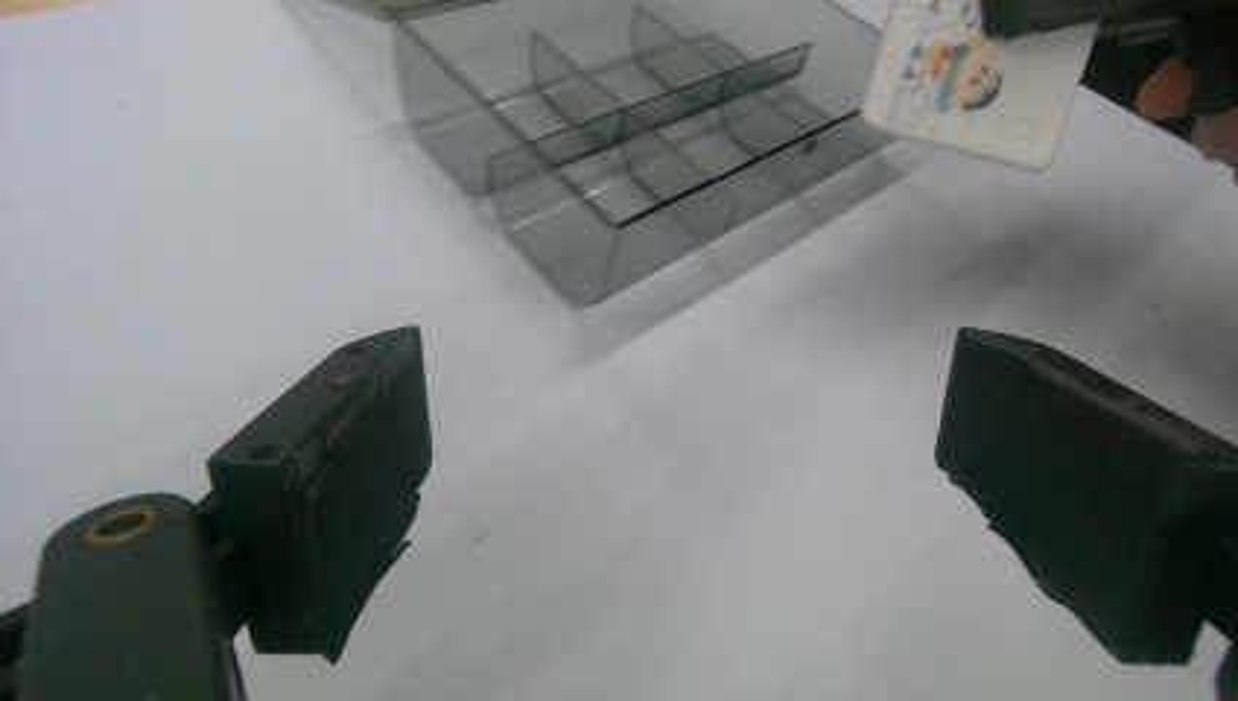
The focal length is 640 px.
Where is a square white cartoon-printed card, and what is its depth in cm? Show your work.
Pixel: (967, 92)
Opposite edges: (880, 51), (1073, 99)
Span in the image = √((1073 - 880)² + (99 - 51)²) = 199 px
Actual span ≈ 5.4 cm
Depth = focal length · actual span / span in the image = 640 · 5.4 / 199 = 17.4 cm
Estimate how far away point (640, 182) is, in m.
0.250
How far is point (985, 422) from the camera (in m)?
0.092
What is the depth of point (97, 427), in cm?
16.3
